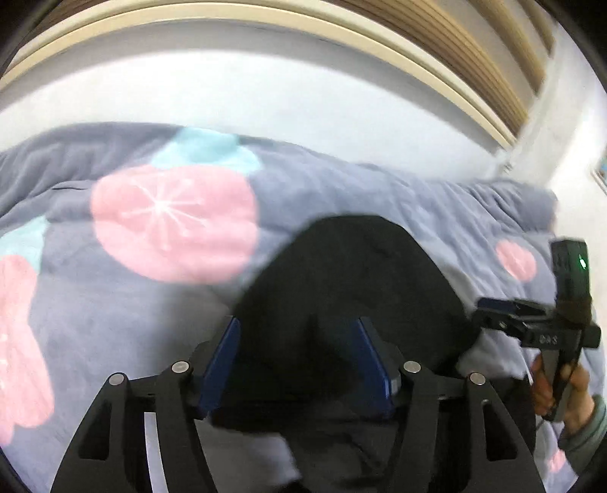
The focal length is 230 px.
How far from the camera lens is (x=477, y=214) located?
1.551 ft

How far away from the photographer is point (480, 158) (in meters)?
0.561

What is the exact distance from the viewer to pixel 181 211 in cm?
26.6

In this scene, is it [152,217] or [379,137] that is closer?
[152,217]

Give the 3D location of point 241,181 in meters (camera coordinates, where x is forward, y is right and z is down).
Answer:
(0.314, -0.085, -0.110)

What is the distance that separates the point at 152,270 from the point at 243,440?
0.633 feet

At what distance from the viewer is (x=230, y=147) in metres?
0.358

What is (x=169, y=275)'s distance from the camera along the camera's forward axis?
0.226 metres

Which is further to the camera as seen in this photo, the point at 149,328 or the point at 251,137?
the point at 251,137

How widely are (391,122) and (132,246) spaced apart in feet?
1.785

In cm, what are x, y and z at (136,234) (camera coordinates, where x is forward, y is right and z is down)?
(23.0, -19.8, -2.9)

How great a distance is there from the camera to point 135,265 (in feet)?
0.691

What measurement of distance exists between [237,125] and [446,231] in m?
0.475

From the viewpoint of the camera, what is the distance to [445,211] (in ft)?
1.485

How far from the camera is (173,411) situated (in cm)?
5.0

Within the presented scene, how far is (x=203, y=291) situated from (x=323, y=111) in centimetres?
40.0

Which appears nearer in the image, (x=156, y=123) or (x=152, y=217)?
(x=152, y=217)

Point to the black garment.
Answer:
[353, 288]
